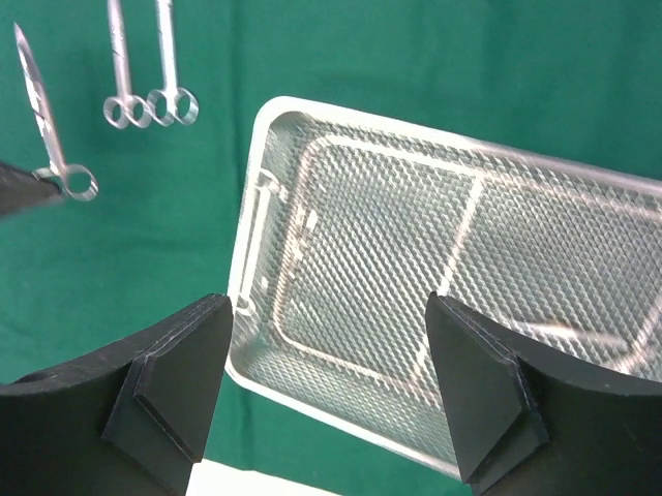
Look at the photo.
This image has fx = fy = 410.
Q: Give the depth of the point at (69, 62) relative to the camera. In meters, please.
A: I'd estimate 0.429 meters.
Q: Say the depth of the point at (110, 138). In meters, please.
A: It's 0.434 meters away.
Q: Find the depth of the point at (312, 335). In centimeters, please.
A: 41.1 centimeters.
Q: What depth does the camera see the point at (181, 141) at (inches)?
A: Maybe 16.0 inches.
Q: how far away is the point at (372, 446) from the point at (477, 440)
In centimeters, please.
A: Straight line: 36.1 centimeters.
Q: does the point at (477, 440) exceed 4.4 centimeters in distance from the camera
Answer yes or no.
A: yes
